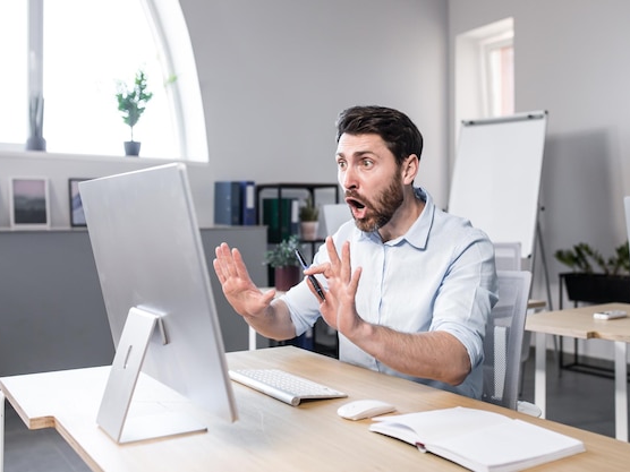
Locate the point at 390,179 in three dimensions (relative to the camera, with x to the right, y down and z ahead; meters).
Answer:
(0.19, -0.14, 1.80)

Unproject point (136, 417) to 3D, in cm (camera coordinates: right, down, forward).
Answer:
(-35, 35, 140)

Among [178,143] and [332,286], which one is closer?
[332,286]

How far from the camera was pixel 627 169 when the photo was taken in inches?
188

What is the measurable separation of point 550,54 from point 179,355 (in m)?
4.79

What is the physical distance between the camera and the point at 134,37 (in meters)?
4.79

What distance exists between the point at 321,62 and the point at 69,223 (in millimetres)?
2215

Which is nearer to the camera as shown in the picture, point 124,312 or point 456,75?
point 124,312

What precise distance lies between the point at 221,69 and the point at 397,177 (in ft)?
10.9

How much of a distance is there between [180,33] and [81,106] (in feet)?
2.69

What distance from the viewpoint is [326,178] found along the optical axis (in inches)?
213

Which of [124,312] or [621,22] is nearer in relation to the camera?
[124,312]

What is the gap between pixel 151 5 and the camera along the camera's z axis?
478cm

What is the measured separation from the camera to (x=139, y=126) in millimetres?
4793

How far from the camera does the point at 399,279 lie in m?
1.84

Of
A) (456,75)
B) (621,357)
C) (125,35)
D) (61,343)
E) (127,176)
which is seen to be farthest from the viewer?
(456,75)

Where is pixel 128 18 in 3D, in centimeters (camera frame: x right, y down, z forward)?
(-124, -145, 475)

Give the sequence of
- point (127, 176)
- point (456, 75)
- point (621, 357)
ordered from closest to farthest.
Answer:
point (127, 176)
point (621, 357)
point (456, 75)

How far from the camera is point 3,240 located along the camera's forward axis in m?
3.73

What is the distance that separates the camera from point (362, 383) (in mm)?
1638

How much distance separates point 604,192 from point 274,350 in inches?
143

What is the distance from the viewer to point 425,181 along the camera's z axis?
19.7 feet

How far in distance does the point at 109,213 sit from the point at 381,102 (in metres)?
4.60
